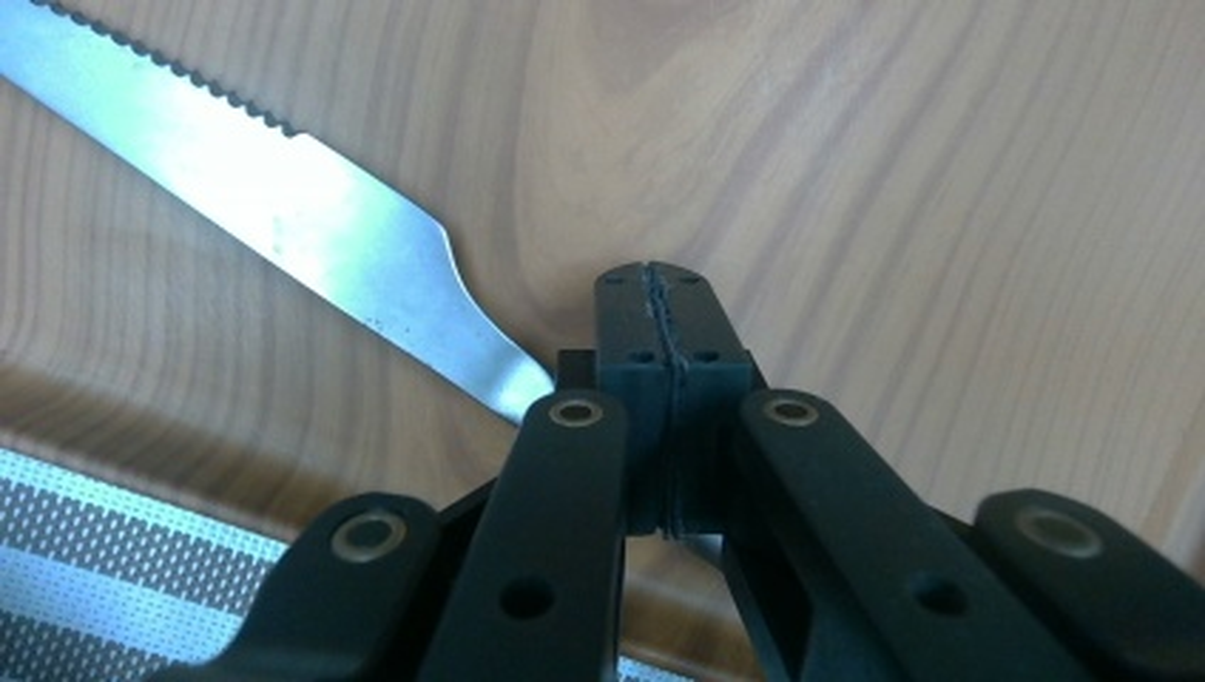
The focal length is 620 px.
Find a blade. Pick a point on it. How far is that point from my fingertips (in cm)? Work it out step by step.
Where the fingertips would meet: at (657, 352), depth ≈ 11.2 cm
Blade: at (265, 180), depth ≈ 10.1 cm
Forward = object depth - fingertip depth = 10.1 - 11.2 = -1.1 cm
Right of the fingertips ≈ -6.5 cm
Down from the fingertips ≈ -2.9 cm
Total distance = √(forward² + right² + down²) = √((-1.1)² + (-6.5)² + (-2.9)²) = 7.2 cm
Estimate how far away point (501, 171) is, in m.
0.106
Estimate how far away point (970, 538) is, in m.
0.061
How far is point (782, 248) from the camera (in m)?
0.112
